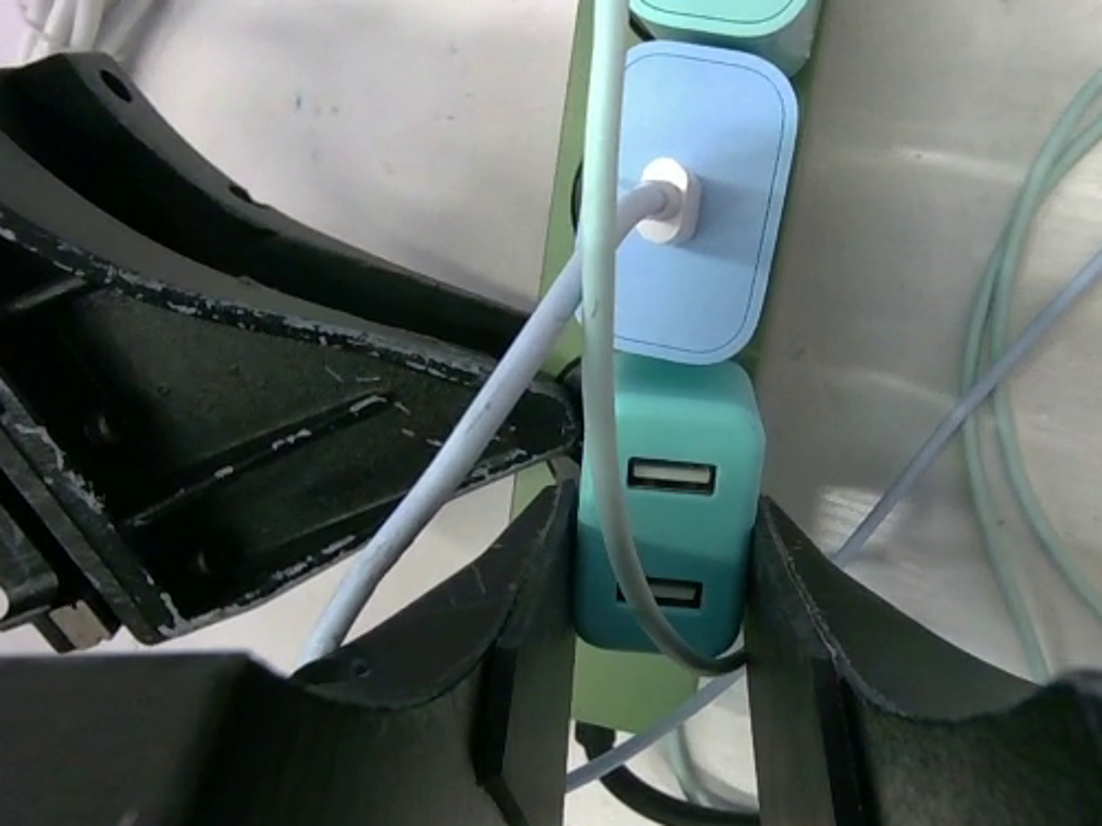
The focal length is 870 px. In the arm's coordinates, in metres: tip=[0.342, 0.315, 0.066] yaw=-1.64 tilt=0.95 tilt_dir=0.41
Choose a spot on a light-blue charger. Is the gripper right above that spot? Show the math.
Light-blue charger: pixel (710, 110)
Going straight down, the gripper lands at: (663, 515)
Offset right in the picture ≈ 0.019 m
Offset up in the picture ≈ 0.062 m
Picture right, in the arm's axes = (cos(yaw), sin(yaw)) = (cos(-1.64), sin(-1.64)) = (-0.069, -0.998)
Picture up, in the arm's axes = (-sin(yaw), cos(yaw)) = (0.998, -0.069)
Move = offset right * picture right + offset up * picture up = 0.019 * (-0.069, -0.998) + 0.062 * (0.998, -0.069) = (0.061, -0.023) m
Target = tip + move = (0.342, 0.315) + (0.061, -0.023) = (0.403, 0.292) m
Distance to move = sqrt(0.061^2 + (-0.023)^2) = 0.065 m
Lined up (within 0.02 m)? 0.065 >= 0.02, so no
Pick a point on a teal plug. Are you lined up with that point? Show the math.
Teal plug: pixel (690, 420)
Going straight down, the gripper lands at: (663, 515)
Offset right in the picture ≈ 0.017 m
Offset up in the picture ≈ 0.018 m
Picture right, in the arm's axes = (cos(yaw), sin(yaw)) = (cos(-1.64), sin(-1.64)) = (-0.069, -0.998)
Picture up, in the arm's axes = (-sin(yaw), cos(yaw)) = (0.998, -0.069)
Move = offset right * picture right + offset up * picture up = 0.017 * (-0.069, -0.998) + 0.018 * (0.998, -0.069) = (0.017, -0.018) m
Target = tip + move = (0.342, 0.315) + (0.017, -0.018) = (0.359, 0.297) m
Distance to move = sqrt(0.017^2 + (-0.018)^2) = 0.025 m
Lined up (within 0.02 m)? 0.025 >= 0.02, so no
